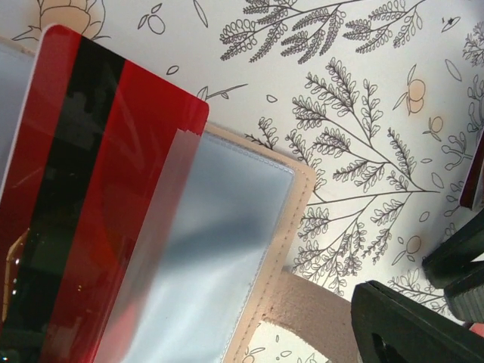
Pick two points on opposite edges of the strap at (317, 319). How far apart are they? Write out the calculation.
Real size ≈ 2.1 cm
Edge pixels: (305, 341), (332, 293)
Size in the image = √((332 − 305)² + (341 − 293)²) = 55 px
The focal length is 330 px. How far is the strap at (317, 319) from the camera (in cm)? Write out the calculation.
Depth = focal length × real size / size in the image = 330 × 2.1 / 55 = 12.6 cm
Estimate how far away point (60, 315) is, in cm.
8.2
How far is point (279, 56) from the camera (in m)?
0.11
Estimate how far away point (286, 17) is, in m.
0.11
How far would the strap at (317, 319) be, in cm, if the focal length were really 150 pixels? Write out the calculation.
Depth = focal length × real size / size in the image = 150 × 2.1 / 55 = 5.7 cm
